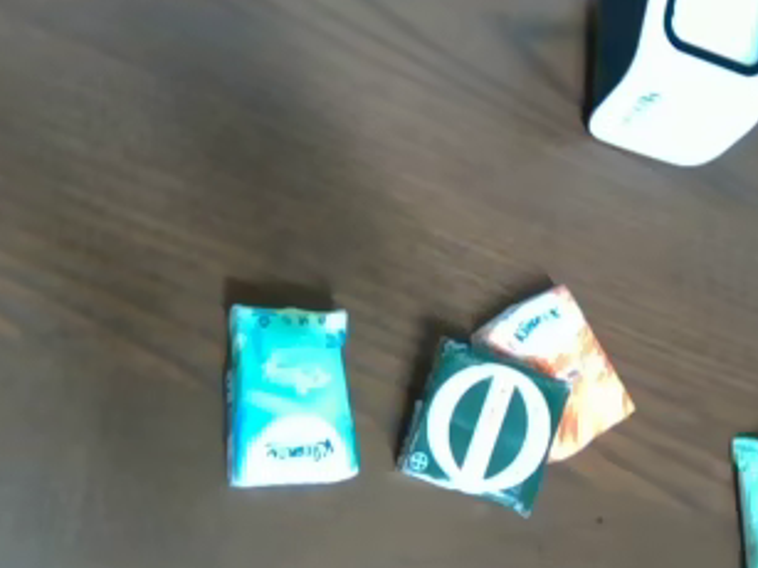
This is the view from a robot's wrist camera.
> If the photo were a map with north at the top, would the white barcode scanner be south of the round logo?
no
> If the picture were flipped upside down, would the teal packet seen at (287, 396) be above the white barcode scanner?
yes
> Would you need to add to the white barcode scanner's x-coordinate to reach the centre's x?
no
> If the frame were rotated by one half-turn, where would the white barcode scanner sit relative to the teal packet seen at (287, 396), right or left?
left
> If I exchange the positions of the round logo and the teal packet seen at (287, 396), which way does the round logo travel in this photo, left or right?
left
